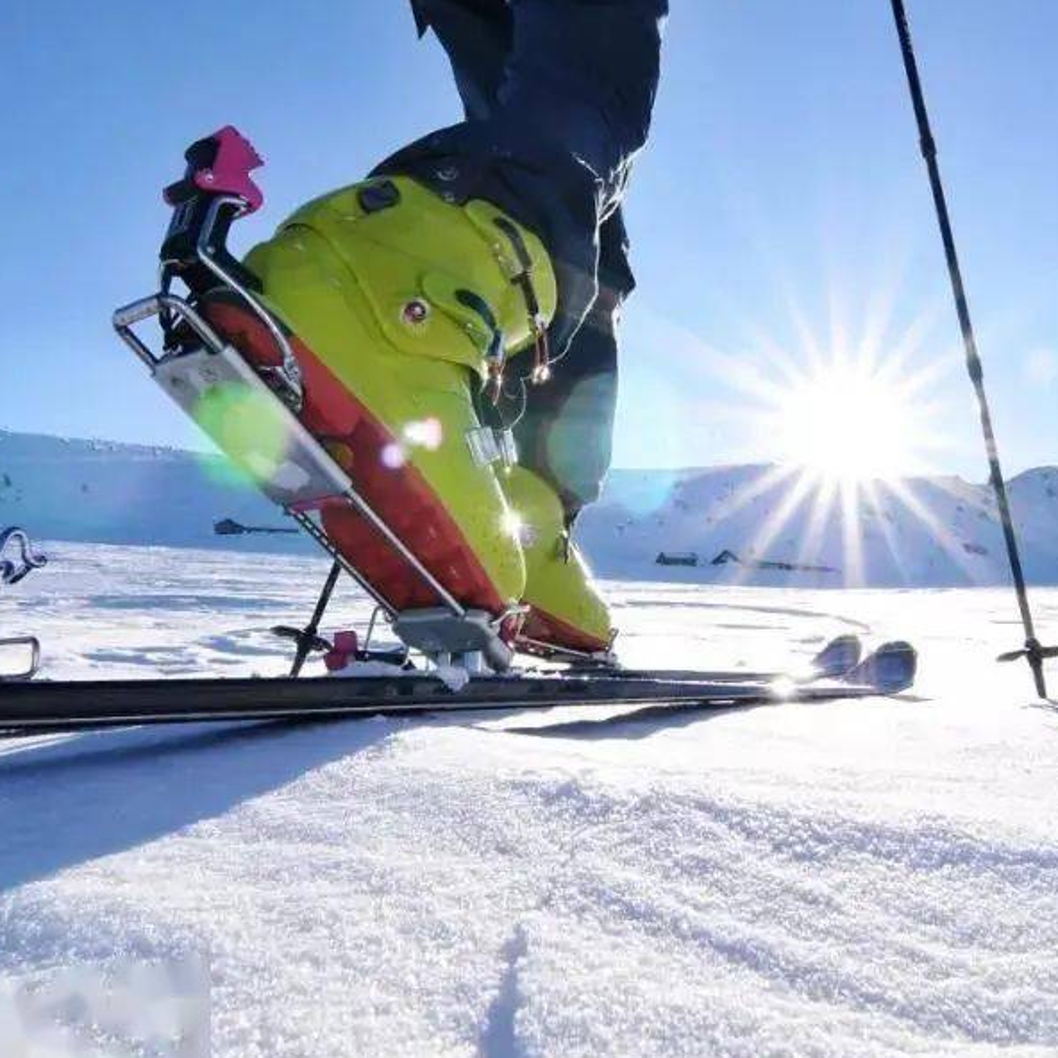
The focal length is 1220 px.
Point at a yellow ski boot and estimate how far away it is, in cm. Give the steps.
Pixel: (406, 374)
Edge pixels: (370, 181), (456, 597)
Apparent size = √((456 − 370)² + (597 − 181)²) = 425 px
Real size ≈ 32.0 cm
Distance from the camera = focal length × real size / apparent size = 1220 × 32.0 / 425 = 91.9 cm
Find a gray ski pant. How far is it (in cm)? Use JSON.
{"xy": [551, 93], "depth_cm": 106.1}
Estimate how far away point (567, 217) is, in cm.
102.2
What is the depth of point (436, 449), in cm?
92.3
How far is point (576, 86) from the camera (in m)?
1.08
